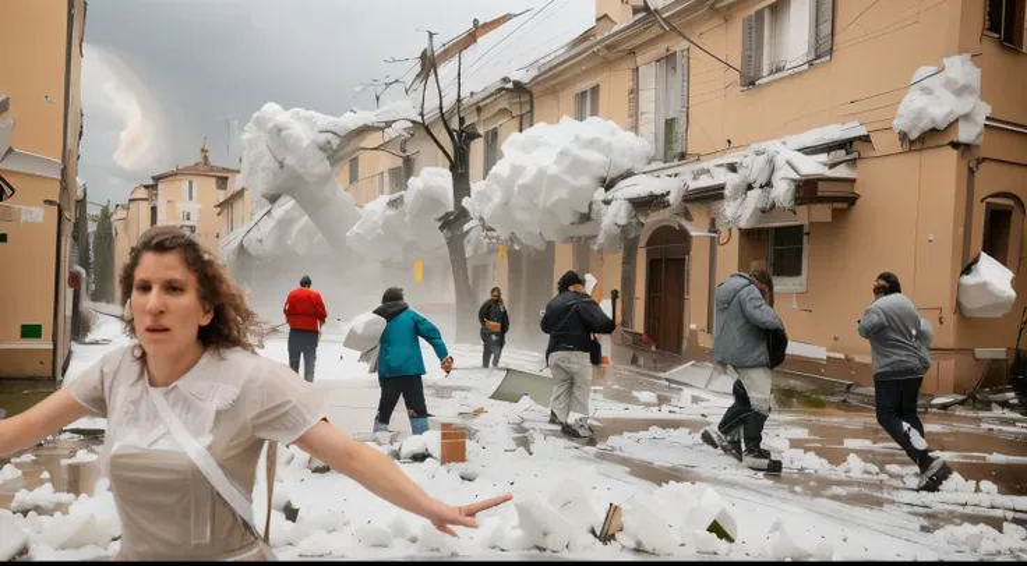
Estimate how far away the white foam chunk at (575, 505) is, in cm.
372.1
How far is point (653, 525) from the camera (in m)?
3.598
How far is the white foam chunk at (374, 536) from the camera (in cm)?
365.2
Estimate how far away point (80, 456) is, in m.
5.234
